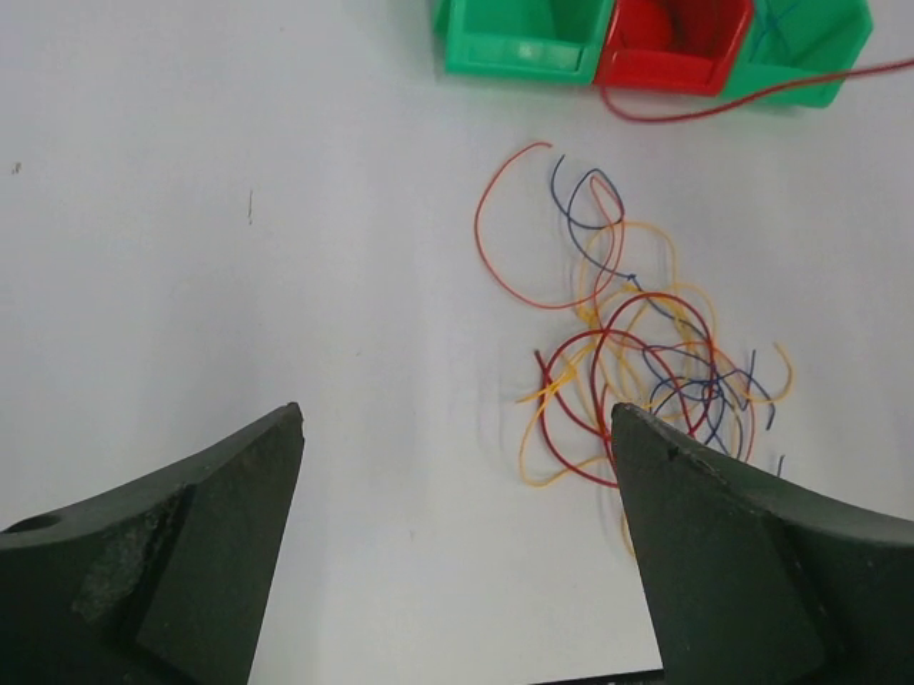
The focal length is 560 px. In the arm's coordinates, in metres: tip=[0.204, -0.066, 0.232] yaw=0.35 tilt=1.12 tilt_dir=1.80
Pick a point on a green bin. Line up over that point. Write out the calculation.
Green bin: pixel (511, 39)
Where the gripper would land: (375, 450)
Gap right in the picture ≈ 0.088 m
Gap up in the picture ≈ 0.296 m
Picture right, in the arm's axes = (cos(yaw), sin(yaw)) = (cos(0.35), sin(0.35)) = (0.939, 0.343)
Picture up, in the arm's axes = (-sin(yaw), cos(yaw)) = (-0.343, 0.939)
Move = gap right × picture right + gap up × picture up = 0.088 × (0.939, 0.343) + 0.296 × (-0.343, 0.939) = (-0.019, 0.308) m
New position = tip + move = (0.204, -0.066) + (-0.019, 0.308) = (0.185, 0.242) m
Length of the move = √((-0.019)² + 0.308²) = 0.309 m
Lined up before moving (within 0.02 m)? 0.309 ≥ 0.02, so no
